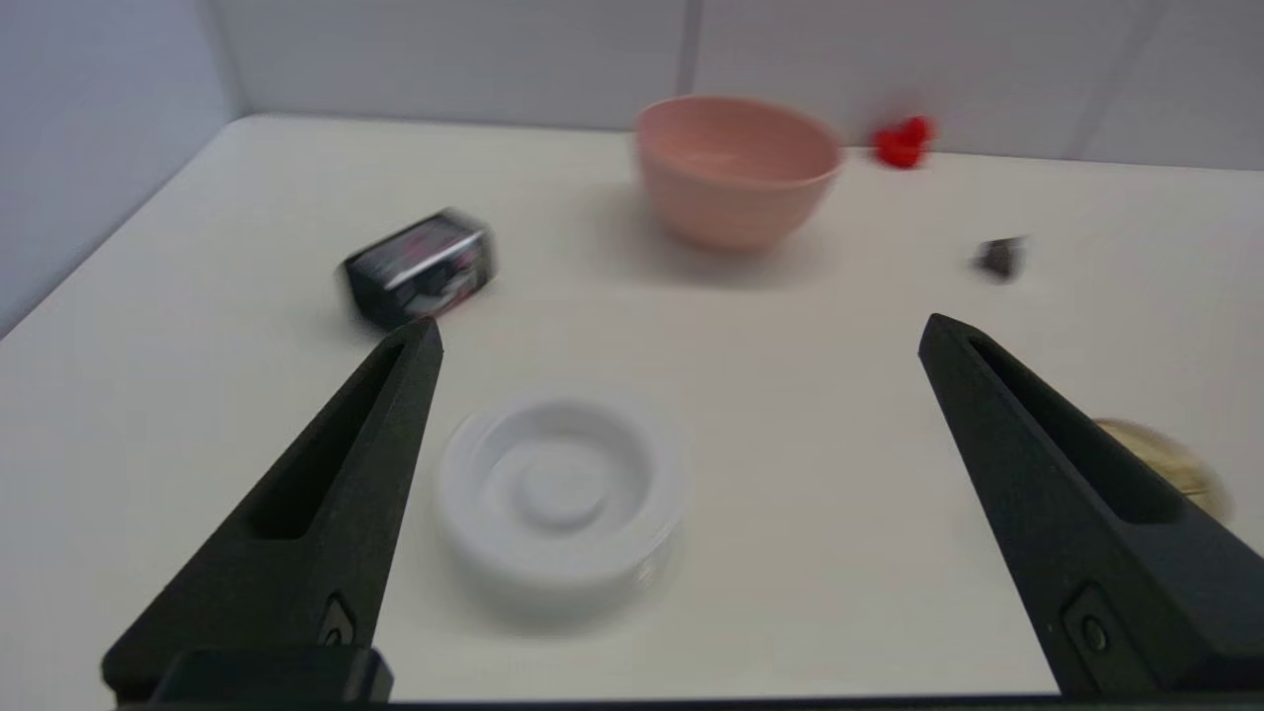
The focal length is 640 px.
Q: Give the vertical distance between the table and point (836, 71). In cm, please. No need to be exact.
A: approx. 7 centimeters
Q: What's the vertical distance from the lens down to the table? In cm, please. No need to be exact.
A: approx. 25 centimeters
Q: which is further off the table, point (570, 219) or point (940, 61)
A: point (940, 61)
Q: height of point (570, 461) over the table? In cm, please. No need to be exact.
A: approx. 2 centimeters
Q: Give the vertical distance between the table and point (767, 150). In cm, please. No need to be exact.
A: approx. 5 centimeters
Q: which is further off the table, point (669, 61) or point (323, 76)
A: point (669, 61)
